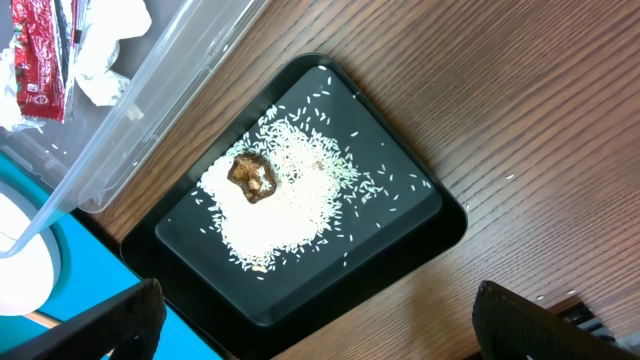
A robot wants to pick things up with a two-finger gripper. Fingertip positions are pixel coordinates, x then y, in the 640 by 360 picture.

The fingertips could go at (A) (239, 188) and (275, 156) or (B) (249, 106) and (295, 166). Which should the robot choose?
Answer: A

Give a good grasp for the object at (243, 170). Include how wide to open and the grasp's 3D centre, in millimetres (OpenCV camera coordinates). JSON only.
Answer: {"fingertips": [[217, 145], [289, 205]], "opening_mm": 82, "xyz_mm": [-56, -2, 290]}

